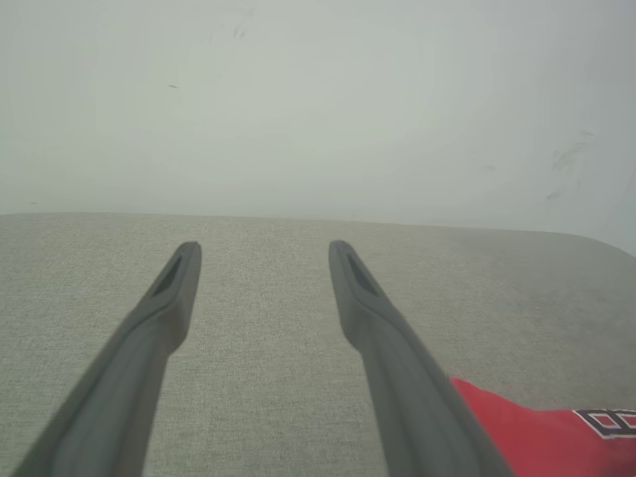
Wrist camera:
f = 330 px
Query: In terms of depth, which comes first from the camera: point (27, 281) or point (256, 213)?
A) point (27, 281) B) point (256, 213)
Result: A
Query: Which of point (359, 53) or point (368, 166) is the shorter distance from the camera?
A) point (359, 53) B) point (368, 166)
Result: A
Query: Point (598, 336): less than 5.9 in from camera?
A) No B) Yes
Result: A
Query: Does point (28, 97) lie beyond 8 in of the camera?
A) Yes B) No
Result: A
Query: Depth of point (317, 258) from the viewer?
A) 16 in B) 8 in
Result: A
